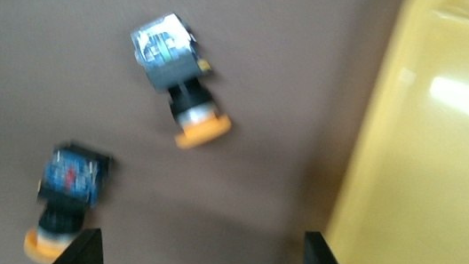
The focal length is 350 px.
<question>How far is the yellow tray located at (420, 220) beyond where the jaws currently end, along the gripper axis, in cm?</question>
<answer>8.4 cm</answer>
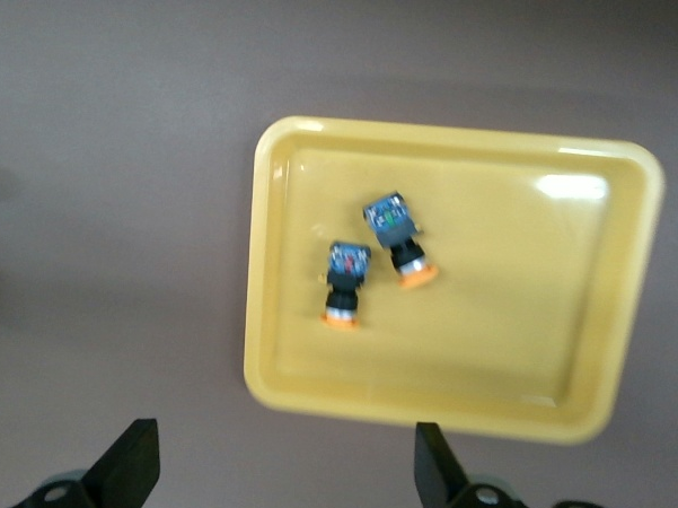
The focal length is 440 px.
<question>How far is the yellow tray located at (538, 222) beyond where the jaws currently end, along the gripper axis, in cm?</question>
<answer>23.3 cm</answer>
